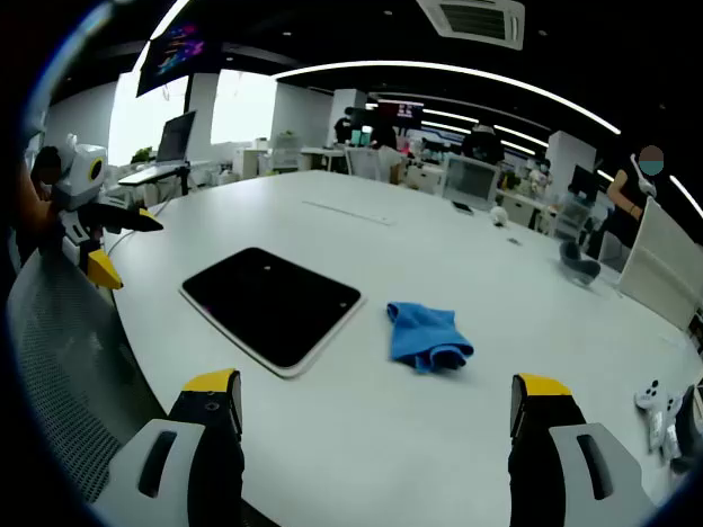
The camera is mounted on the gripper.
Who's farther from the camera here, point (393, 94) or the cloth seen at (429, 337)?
The more distant is point (393, 94).

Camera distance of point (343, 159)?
Maybe 434.5cm.

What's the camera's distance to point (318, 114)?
Around 645.2cm.

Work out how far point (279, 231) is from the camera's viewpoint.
Depth: 49.6cm.

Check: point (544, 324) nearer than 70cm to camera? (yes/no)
yes

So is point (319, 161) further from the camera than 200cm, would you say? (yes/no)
yes

